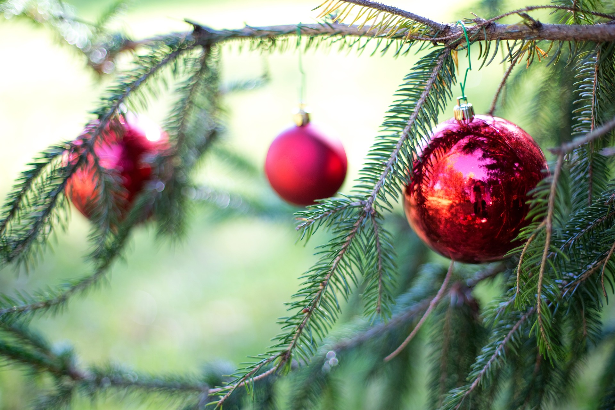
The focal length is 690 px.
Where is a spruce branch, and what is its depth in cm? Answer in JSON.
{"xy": [353, 228], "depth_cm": 36.3}
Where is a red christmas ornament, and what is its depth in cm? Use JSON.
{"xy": [473, 186], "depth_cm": 36.0}
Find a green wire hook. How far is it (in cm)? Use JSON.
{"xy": [300, 67], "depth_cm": 50.2}
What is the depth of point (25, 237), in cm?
40.4
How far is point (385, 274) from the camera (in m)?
0.377
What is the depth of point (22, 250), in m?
0.403
